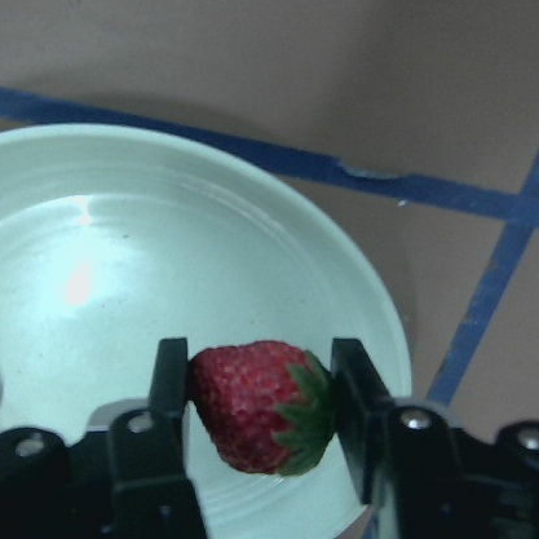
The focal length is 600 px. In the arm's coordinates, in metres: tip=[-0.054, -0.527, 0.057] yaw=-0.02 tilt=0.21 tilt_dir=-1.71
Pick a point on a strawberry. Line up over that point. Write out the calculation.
Strawberry: at (261, 407)
Going straight down, the gripper lands at: (262, 373)
Error right in the image ≈ 0.000 m
Error up in the image ≈ 0.010 m, after correcting for the viewing angle (in raw pixels, the point is below the landing spot)
Image right, in the arm's axes = (cos(yaw), sin(yaw)) = (cos(-0.02), sin(-0.02)) = (1.000, -0.020)
Image up, in the arm's axes = (-sin(yaw), cos(yaw)) = (0.020, 1.000)
Move = error right × image right + error up × image up = 0.000 × (1.000, -0.020) + 0.010 × (0.020, 1.000) = (0.000, 0.010) m
Goal = tip + move = (-0.054, -0.527) + (0.000, 0.010) = (-0.054, -0.517) m
Distance to move = √(0.000² + 0.010²) = 0.010 m
Lined up to begin with (within 0.02 m)? 0.010 < 0.02, so yes
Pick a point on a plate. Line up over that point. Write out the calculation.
Plate: at (118, 295)
Going straight down, the gripper lands at: (262, 373)
Error right in the image ≈ -0.048 m
Error up in the image ≈ -0.005 m, after correcting for the viewing angle (in raw pixels, the point is above the landing spot)
Image right, in the arm's axes = (cos(yaw), sin(yaw)) = (cos(-0.02), sin(-0.02)) = (1.000, -0.020)
Image up, in the arm's axes = (-sin(yaw), cos(yaw)) = (0.020, 1.000)
Move = error right × image right + error up × image up = -0.048 × (1.000, -0.020) + (-0.005) × (0.020, 1.000) = (-0.048, -0.004) m
Goal = tip + move = (-0.054, -0.527) + (-0.048, -0.004) = (-0.102, -0.531) m
Distance to move = √((-0.048)² + (-0.004)²) = 0.048 m
Lined up to begin with (within 0.02 m)? 0.048 ≥ 0.02, so no
